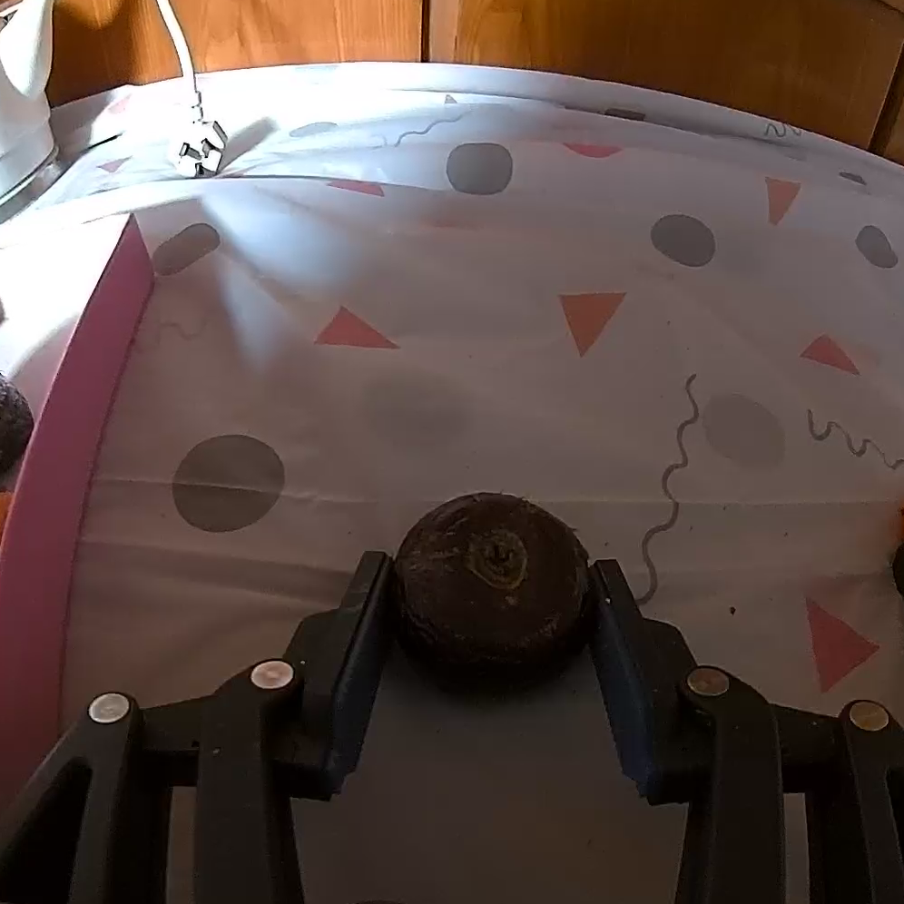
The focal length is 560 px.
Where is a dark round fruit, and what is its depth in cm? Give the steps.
Position in the image: (490, 572)
Edge pixels: (400, 597), (588, 583)
Size in pixels = √((588 − 400)² + (597 − 583)²) = 189 px
Physical size ≈ 3.6 cm
Depth = focal length × physical size ÷ size in pixels = 560 × 3.6 ÷ 189 = 10.7 cm
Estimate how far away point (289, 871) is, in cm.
4.4
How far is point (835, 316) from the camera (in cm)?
21.7
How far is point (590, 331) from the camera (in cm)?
18.8
